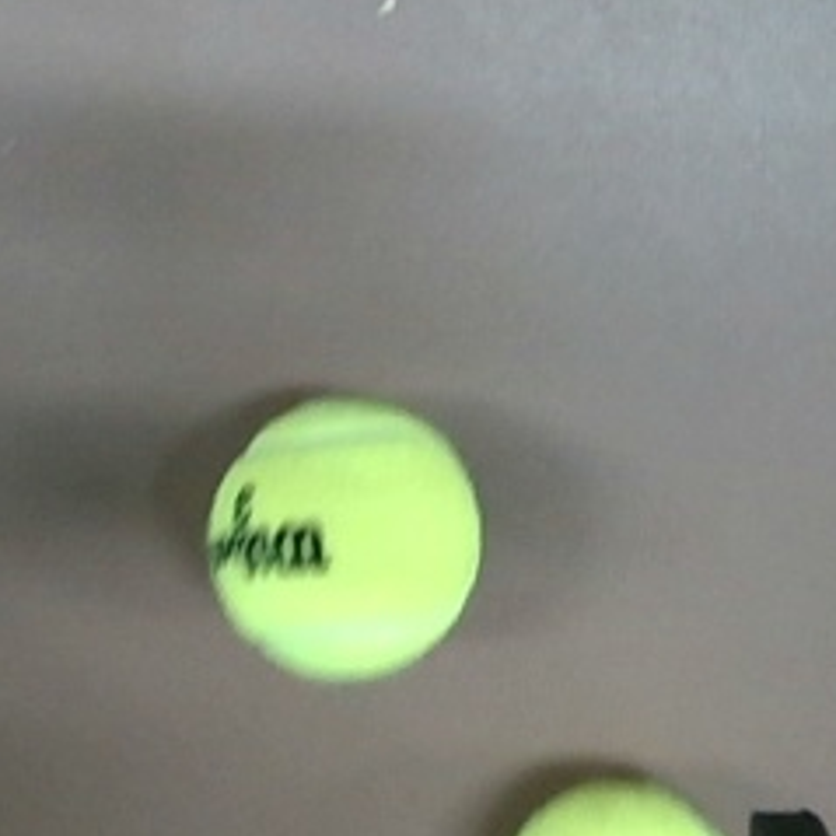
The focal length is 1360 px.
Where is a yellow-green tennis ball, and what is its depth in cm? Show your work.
Pixel: (344, 522)
Edges: (346, 400), (346, 680)
Apparent span = 680 - 400 = 280 px
Physical span ~ 6.8 cm
Distance from the camera = focal length * physical span / apparent span = 1360 * 6.8 / 280 = 33.0 cm
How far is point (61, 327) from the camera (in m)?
0.366
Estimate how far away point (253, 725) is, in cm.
38.7
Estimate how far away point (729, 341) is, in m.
0.368
